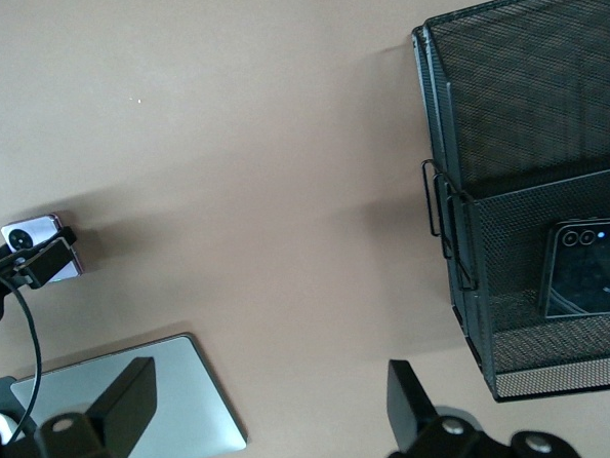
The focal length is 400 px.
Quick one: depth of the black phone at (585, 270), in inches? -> Somewhere near 12.7 in.
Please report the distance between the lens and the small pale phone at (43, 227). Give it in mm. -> Its depth is about 478 mm.
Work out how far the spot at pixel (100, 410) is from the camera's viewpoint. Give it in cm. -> That's 11.4 cm.
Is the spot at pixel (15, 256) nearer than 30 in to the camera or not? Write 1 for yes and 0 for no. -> 1
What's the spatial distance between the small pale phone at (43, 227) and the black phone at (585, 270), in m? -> About 0.572 m, straight-line.
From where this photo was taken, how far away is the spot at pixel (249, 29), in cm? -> That's 40.5 cm.
